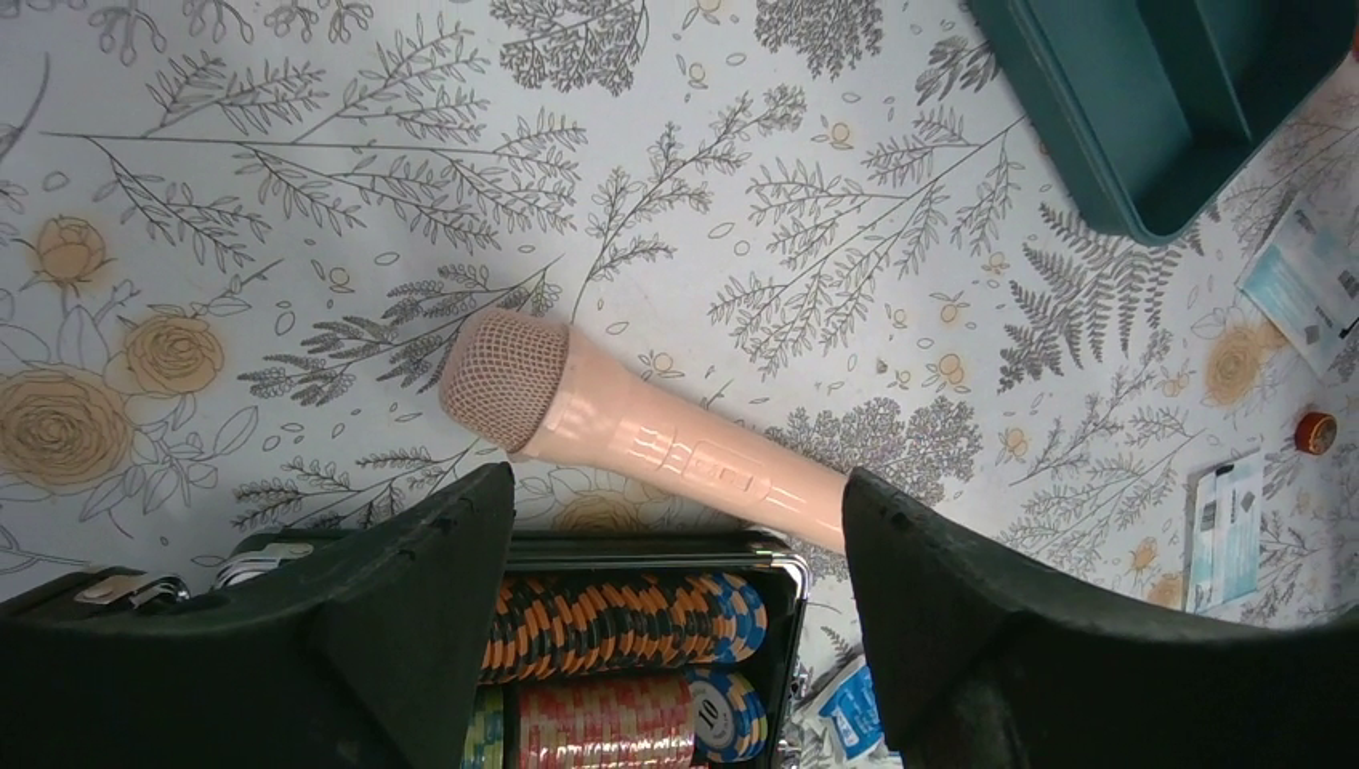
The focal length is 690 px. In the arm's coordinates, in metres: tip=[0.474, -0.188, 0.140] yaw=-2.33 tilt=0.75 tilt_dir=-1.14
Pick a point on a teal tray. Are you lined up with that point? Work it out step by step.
Teal tray: at (1157, 84)
Where the gripper would land if lowered vertically: (594, 406)
Gap right in the image ≈ 0.279 m
Gap up in the image ≈ 0.130 m
Image right, in the arm's axes = (cos(yaw), sin(yaw)) = (cos(-2.33), sin(-2.33)) = (-0.688, -0.725)
Image up, in the arm's axes = (-sin(yaw), cos(yaw)) = (0.725, -0.688)
Move = gap right × image right + gap up × image up = 0.279 × (-0.688, -0.725) + 0.130 × (0.725, -0.688) = (-0.098, -0.292) m
New position = tip + move = (0.474, -0.188) + (-0.098, -0.292) = (0.376, -0.480) m
Length of the move = √((-0.098)² + (-0.292)²) = 0.308 m
Lined up (within 0.02 m)? 0.308 ≥ 0.02, so no
